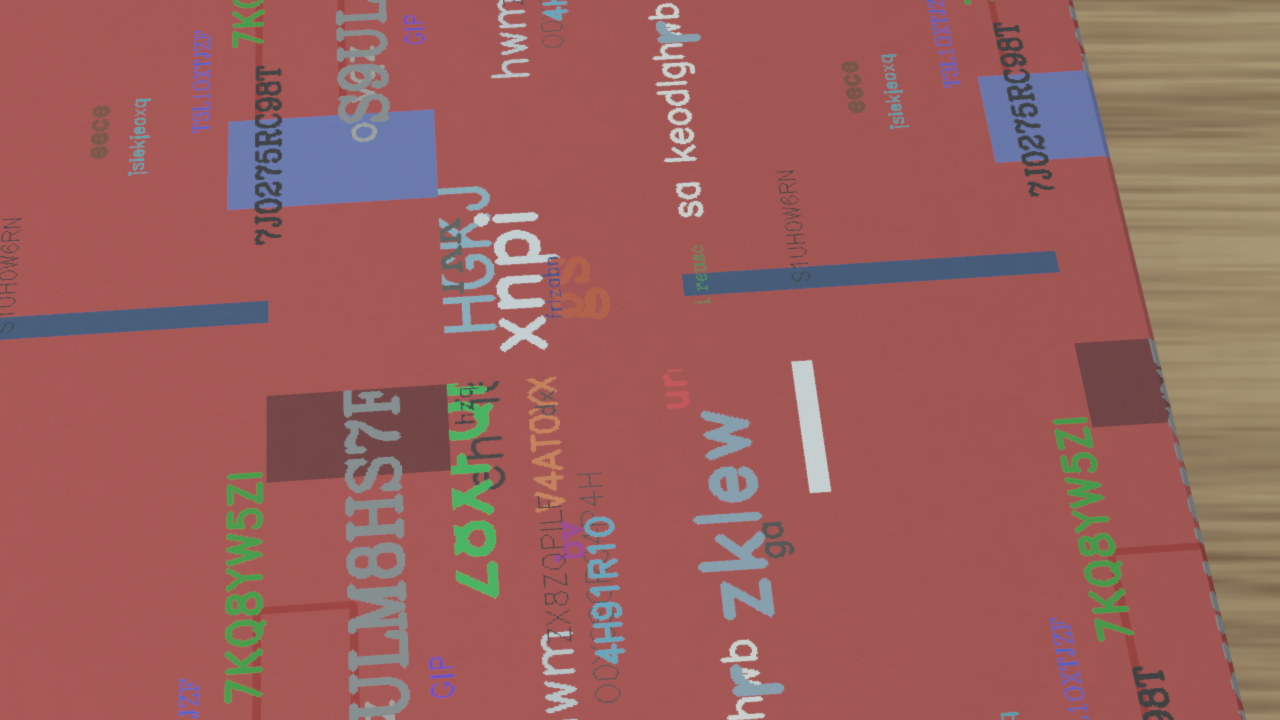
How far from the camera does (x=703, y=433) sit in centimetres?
32.3

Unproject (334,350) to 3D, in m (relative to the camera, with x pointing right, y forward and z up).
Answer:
(-0.038, 0.330, 0.001)

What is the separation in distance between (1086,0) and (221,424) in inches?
7.35

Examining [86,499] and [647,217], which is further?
[647,217]

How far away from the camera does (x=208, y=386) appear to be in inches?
12.88

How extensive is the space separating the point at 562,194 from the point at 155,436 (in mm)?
62

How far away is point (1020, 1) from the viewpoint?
1.199 ft

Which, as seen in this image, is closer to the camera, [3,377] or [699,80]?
[3,377]

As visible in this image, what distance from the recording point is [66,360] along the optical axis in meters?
0.329

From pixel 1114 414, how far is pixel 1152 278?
8.8 centimetres

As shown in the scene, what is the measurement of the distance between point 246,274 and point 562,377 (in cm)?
4.4

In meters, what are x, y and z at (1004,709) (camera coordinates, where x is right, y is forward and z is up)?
(0.042, 0.301, -0.040)

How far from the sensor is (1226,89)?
431 mm

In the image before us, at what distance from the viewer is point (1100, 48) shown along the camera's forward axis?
436 millimetres

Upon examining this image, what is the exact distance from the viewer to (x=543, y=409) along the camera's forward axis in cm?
32.5

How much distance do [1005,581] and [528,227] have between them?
78 millimetres

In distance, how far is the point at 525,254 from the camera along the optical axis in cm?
33.9

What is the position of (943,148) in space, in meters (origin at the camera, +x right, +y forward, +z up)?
(0.040, 0.350, 0.028)

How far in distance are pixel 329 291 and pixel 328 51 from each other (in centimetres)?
4.1

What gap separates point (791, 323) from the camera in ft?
1.092
